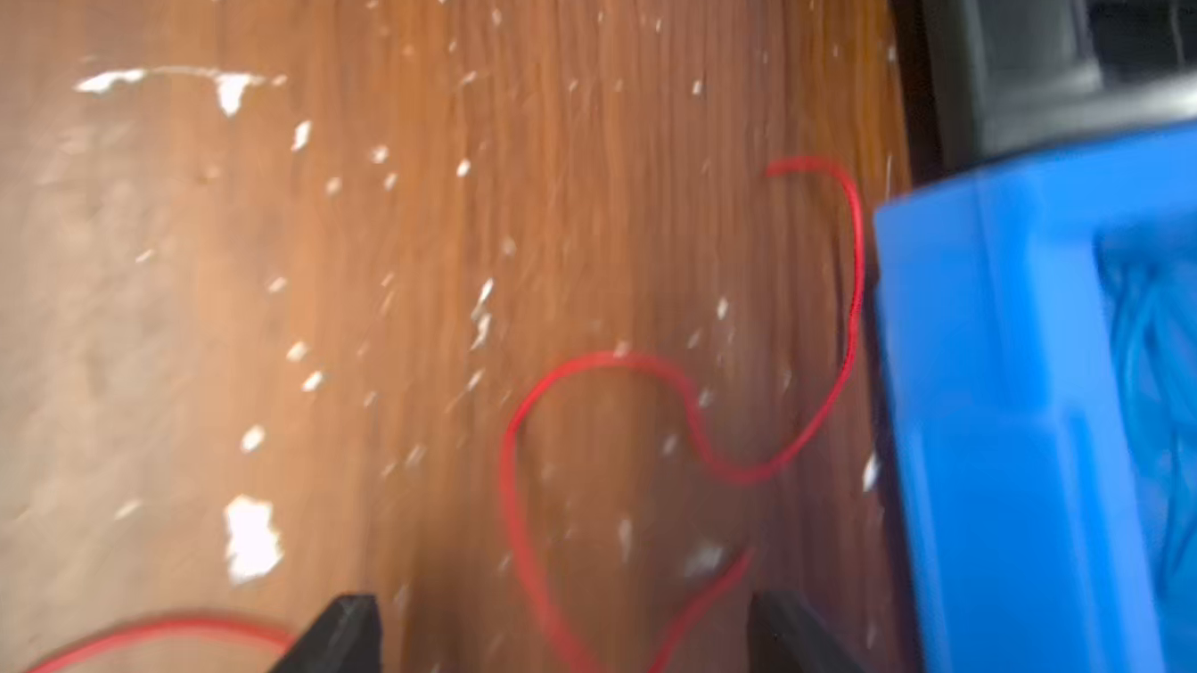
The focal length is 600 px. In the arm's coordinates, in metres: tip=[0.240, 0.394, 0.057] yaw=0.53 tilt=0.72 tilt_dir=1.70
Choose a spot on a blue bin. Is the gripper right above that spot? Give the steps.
Blue bin: pixel (1122, 300)
Going straight down, the gripper lands at: (490, 572)
Gap right in the picture ≈ 0.208 m
Gap up in the picture ≈ 0.066 m
Picture right, in the arm's axes = (cos(yaw), sin(yaw)) = (cos(0.53), sin(0.53)) = (0.863, 0.506)
Picture up, in the arm's axes = (-sin(yaw), cos(yaw)) = (-0.506, 0.863)
Move = gap right * picture right + gap up * picture up = 0.208 * (0.863, 0.506) + 0.066 * (-0.506, 0.863) = (0.146, 0.162) m
Target = tip + move = (0.240, 0.394) + (0.146, 0.162) = (0.386, 0.556) m
Distance to move = sqrt(0.146^2 + 0.162^2) = 0.218 m
Lined up (within 0.02 m)? 0.218 >= 0.02, so no
